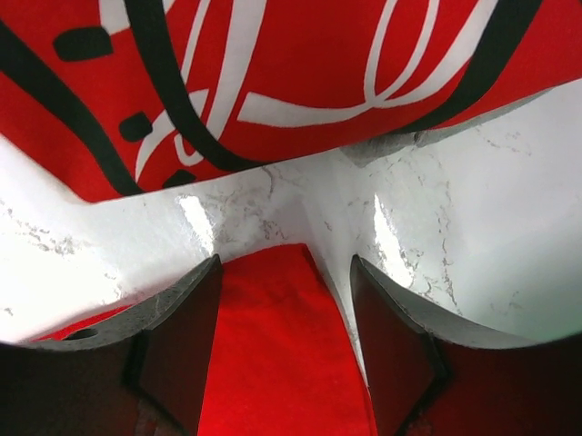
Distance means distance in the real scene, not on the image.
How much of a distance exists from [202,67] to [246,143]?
2.0 centimetres

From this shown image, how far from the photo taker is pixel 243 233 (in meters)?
0.150

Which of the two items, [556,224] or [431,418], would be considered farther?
[556,224]

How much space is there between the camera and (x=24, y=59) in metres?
0.072

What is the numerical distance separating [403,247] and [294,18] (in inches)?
4.18

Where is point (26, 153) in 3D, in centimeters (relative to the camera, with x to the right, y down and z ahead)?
(-6.2, -1.5, 8.2)

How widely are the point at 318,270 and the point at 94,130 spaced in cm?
10.1

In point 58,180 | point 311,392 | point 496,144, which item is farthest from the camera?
point 311,392

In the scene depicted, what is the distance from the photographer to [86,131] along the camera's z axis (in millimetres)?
87

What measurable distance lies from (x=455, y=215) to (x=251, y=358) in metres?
0.113

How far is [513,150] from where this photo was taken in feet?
0.443

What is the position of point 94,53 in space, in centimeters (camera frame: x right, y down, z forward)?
(-4.2, -3.6, 7.5)

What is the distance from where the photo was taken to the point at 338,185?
0.141 m

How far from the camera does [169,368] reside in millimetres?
85

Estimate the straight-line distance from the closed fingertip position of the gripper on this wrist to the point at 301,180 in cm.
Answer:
3.7

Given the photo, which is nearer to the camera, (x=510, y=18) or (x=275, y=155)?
(x=510, y=18)

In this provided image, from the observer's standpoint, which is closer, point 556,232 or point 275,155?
point 275,155

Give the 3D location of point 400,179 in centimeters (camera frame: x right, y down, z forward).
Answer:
(4.4, -1.6, 14.0)

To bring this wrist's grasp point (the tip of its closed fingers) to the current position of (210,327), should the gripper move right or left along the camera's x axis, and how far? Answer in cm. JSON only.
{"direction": "left", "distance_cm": 2.7}

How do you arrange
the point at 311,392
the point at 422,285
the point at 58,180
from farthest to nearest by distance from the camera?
the point at 311,392, the point at 422,285, the point at 58,180

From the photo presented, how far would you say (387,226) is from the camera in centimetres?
14.7

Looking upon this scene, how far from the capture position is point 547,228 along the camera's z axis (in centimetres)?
14.5

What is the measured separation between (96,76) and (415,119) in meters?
0.075

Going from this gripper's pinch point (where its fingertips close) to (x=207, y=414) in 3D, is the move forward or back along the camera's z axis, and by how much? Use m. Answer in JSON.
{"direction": "forward", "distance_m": 0.034}

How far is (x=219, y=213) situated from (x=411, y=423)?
10.1 centimetres

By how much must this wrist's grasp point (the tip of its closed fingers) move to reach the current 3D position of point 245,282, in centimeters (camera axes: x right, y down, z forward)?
(-1.7, 0.7, 0.6)

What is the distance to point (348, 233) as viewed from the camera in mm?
148
